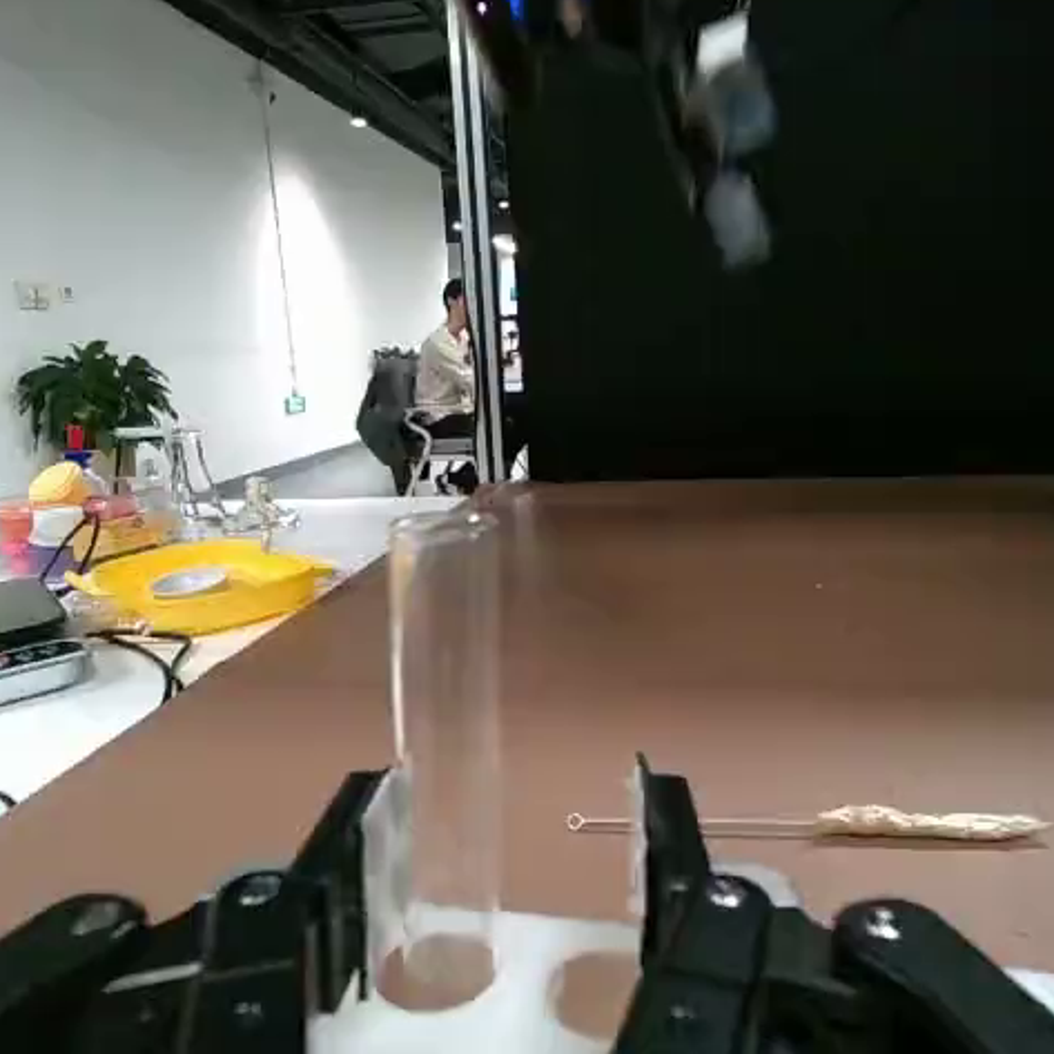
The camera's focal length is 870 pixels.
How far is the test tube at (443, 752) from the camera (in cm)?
16.4
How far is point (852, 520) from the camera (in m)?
0.95
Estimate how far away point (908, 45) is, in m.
1.10
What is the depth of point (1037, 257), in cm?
111.9
